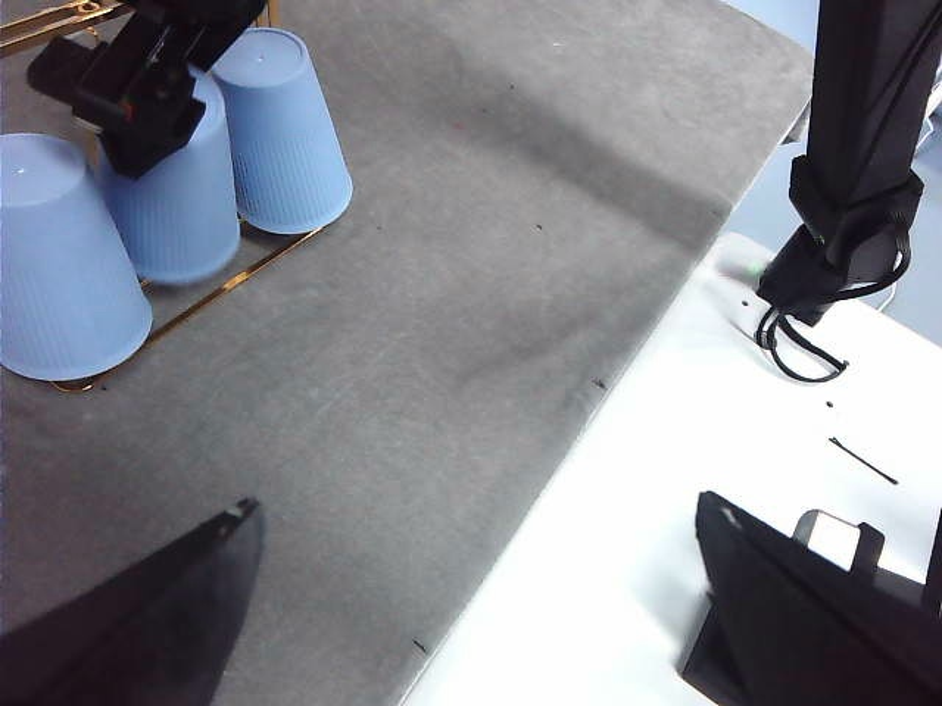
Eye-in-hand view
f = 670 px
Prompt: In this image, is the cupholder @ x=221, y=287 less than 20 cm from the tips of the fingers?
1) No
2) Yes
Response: 1) No

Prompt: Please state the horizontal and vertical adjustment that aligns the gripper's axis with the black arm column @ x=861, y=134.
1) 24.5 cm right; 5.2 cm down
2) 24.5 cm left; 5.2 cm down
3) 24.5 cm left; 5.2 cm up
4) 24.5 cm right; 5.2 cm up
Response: 4) 24.5 cm right; 5.2 cm up

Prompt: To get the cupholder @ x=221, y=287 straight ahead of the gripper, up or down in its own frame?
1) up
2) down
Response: 2) down

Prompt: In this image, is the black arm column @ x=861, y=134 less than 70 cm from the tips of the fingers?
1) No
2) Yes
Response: 2) Yes

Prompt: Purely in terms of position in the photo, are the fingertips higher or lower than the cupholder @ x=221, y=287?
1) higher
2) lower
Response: 2) lower

